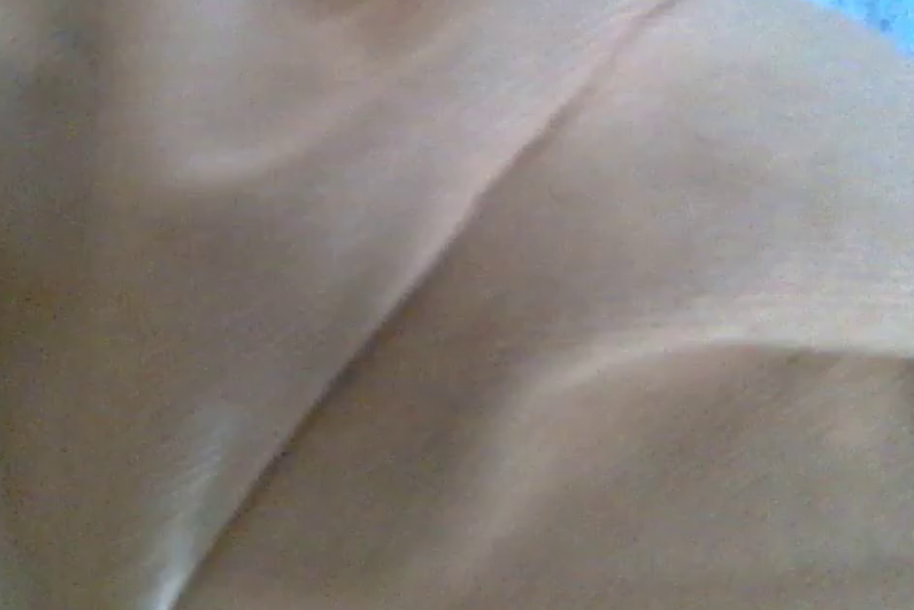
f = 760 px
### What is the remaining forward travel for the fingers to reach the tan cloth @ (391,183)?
About 10 mm

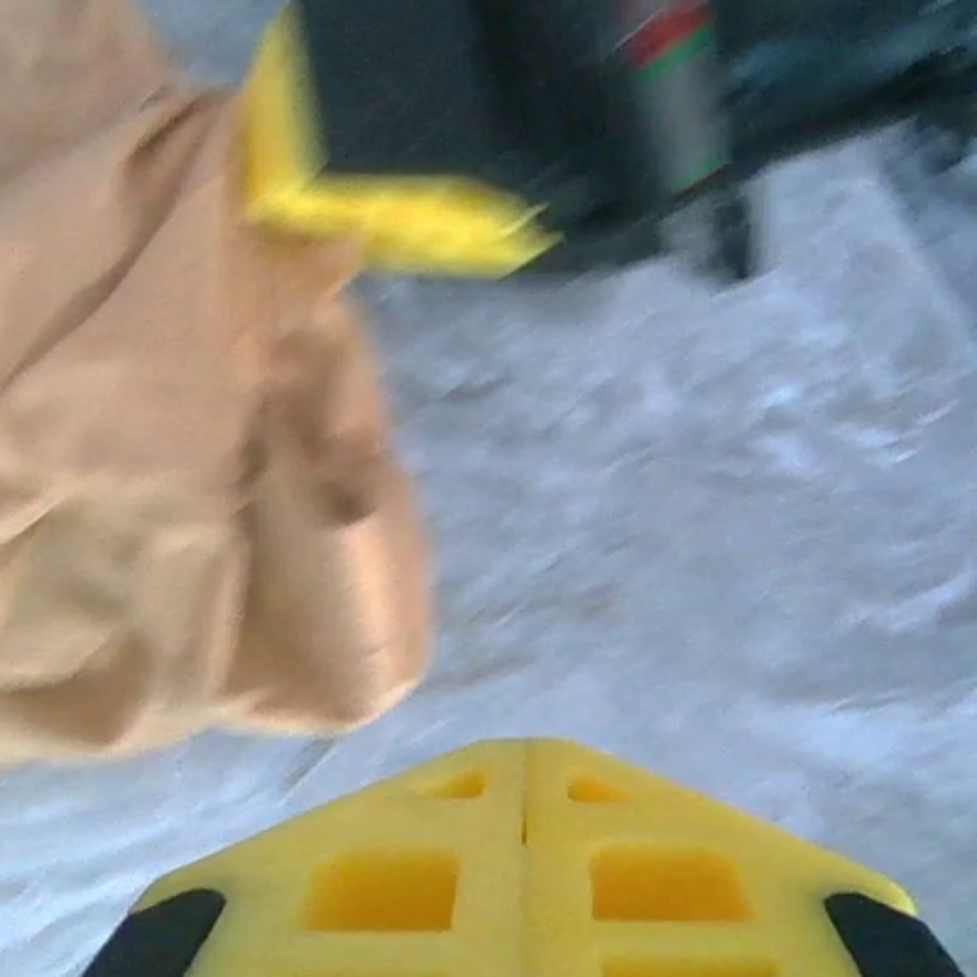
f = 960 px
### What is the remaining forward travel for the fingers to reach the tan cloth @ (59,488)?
About 73 mm

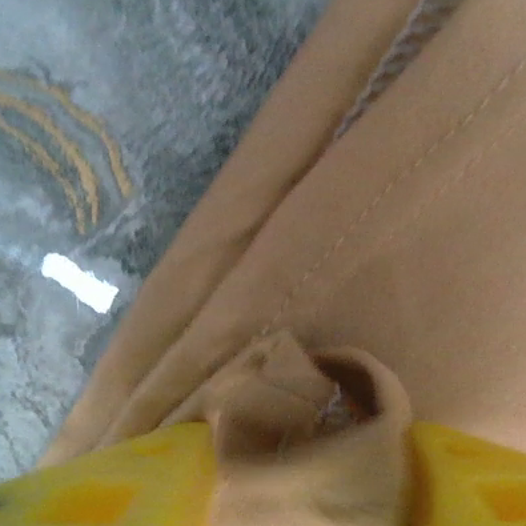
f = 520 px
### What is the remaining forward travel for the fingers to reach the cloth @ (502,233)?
About 6 mm

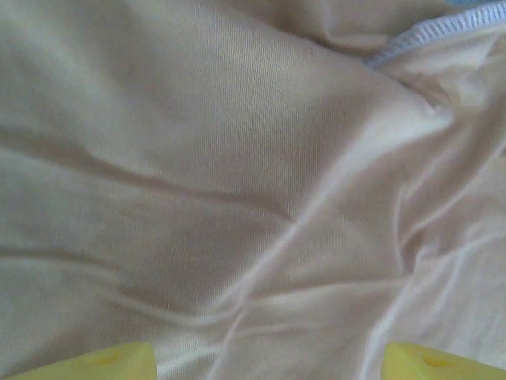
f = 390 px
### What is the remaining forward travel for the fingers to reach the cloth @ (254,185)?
About 54 mm

